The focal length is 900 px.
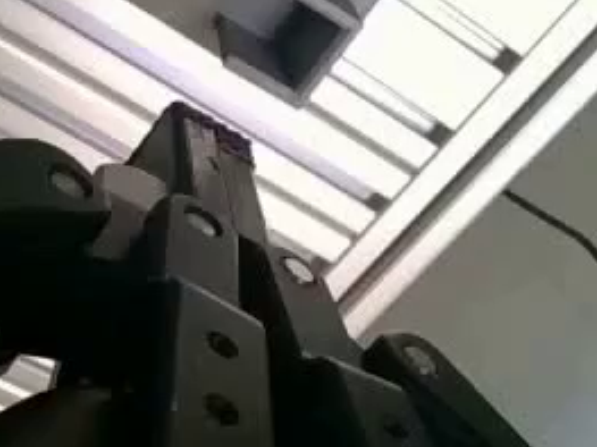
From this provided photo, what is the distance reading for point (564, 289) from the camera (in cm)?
156.1

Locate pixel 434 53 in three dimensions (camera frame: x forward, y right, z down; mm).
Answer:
(363, 53, -67)

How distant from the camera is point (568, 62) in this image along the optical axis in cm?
37.7

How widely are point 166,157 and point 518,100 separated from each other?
0.878ft

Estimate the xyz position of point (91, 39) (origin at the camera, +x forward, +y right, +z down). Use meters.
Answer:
(0.338, -0.080, -0.071)

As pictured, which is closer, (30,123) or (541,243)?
(30,123)

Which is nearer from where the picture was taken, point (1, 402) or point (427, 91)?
point (427, 91)

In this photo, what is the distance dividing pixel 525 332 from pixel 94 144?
52.86 inches

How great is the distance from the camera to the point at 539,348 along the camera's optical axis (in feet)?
5.358

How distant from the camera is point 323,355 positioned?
10.8 centimetres

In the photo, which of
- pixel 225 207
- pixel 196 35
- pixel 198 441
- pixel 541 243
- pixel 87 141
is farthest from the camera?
pixel 541 243

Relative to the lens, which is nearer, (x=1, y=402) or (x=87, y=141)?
(x=87, y=141)

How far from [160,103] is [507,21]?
0.139m

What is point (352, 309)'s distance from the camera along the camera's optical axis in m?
0.426

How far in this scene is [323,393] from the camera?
9.8cm

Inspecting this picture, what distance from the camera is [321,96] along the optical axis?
36.5 centimetres

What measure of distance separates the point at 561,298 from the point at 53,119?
133.6cm

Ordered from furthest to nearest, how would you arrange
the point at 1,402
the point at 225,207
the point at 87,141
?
the point at 1,402 → the point at 87,141 → the point at 225,207

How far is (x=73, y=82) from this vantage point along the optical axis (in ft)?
1.137

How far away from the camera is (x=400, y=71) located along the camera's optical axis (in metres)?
0.365

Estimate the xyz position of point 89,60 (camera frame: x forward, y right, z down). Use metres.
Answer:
(0.342, -0.082, -0.064)

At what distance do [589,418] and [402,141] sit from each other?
4.929ft
